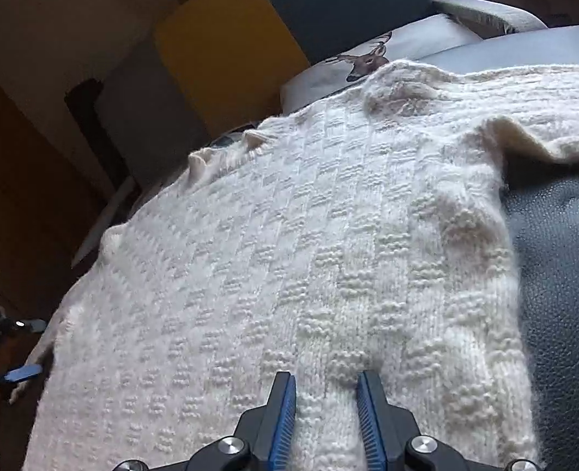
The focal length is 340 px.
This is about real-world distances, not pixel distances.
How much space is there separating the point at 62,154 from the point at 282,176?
172.7cm

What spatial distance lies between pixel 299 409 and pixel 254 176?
0.745 feet

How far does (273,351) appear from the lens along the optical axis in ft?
0.456

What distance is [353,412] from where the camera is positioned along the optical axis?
99mm

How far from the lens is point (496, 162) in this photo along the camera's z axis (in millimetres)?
147

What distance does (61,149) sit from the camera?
142.6cm

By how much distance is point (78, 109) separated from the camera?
3.703 feet

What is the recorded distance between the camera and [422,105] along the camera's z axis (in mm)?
227

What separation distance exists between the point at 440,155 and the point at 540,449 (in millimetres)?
151

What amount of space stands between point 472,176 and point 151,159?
116.2cm

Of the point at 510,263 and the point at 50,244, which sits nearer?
the point at 510,263

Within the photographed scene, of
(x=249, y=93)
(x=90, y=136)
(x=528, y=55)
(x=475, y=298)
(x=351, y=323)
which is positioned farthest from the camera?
(x=90, y=136)

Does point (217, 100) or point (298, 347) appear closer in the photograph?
point (298, 347)

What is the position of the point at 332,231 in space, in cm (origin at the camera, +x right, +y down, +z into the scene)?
(2.3, -0.2, 17.9)

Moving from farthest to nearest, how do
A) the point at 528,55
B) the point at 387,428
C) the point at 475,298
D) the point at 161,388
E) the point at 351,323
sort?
the point at 528,55
the point at 161,388
the point at 351,323
the point at 475,298
the point at 387,428

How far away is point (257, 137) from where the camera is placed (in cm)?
35.2

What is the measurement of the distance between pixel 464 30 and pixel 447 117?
1.953 feet

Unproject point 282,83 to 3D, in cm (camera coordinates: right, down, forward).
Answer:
(-2.8, -43.4, 89.3)

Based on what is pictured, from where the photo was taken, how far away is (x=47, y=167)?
4.523 ft

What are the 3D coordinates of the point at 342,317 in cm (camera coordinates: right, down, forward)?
(2.1, 3.3, 13.3)

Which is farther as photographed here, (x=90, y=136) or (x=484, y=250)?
(x=90, y=136)

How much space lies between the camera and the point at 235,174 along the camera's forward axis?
33.6 cm

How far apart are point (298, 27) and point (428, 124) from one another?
77.4cm
